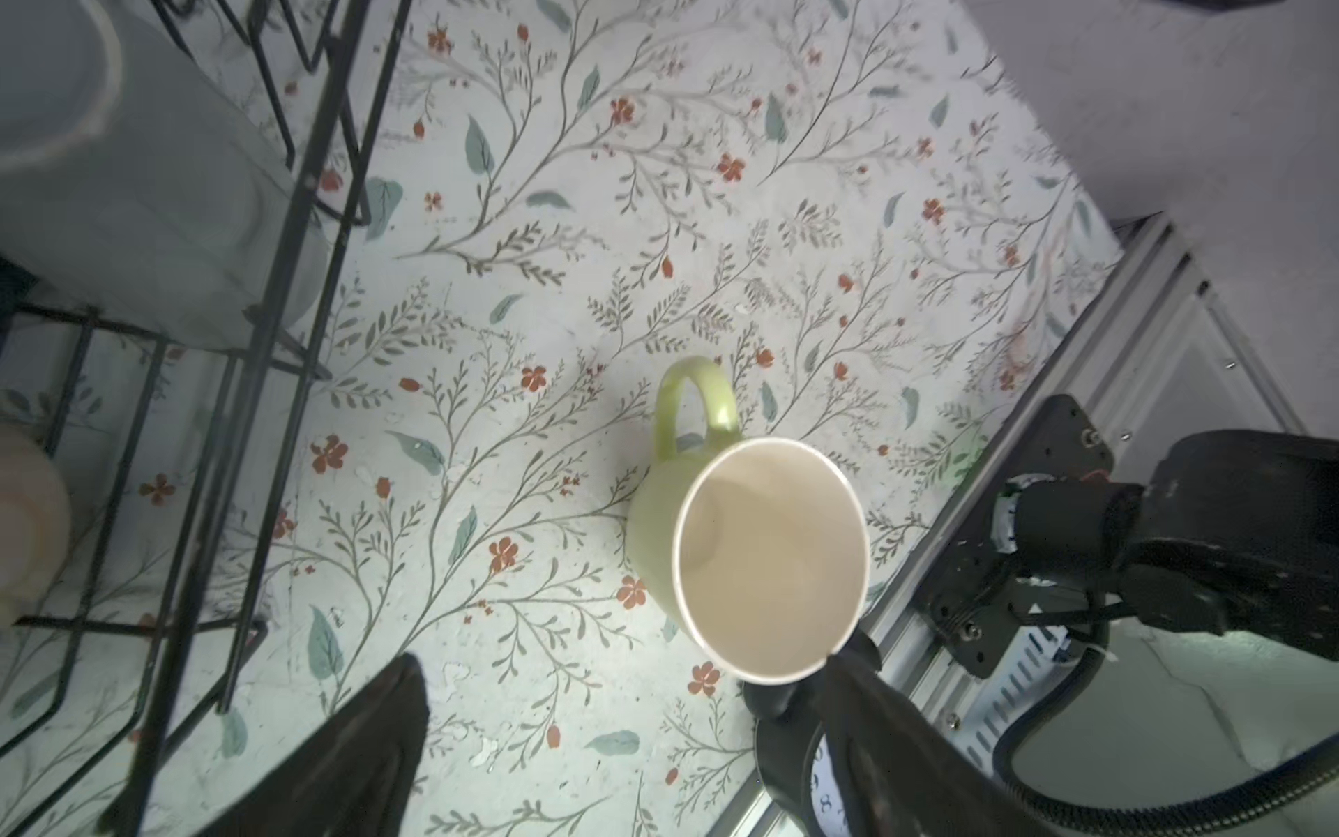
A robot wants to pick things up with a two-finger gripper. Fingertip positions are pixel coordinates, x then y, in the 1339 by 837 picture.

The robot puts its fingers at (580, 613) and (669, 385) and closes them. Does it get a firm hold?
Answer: No

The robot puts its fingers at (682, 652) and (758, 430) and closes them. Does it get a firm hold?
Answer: Yes

